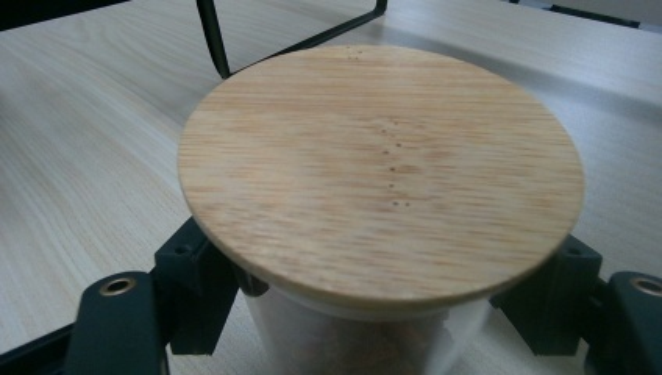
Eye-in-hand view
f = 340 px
Which is the far one, the spot at pixel (110,241) or the spot at pixel (17,136)?
1. the spot at pixel (110,241)
2. the spot at pixel (17,136)
2
farther from camera: the spot at pixel (64,253) than the spot at pixel (149,321)?
1. No
2. Yes
2
What's the depth of the spot at pixel (648,264) in this frame?
1. 148.2 cm
2. 75.5 cm
3. 19.6 cm
4. 38.5 cm
3
From the camera's point of view, is the spot at pixel (164,208) more than 30 cm away?
1. No
2. Yes
1
is the spot at pixel (644,217) further away than 38 cm from cam
1. No
2. Yes
1
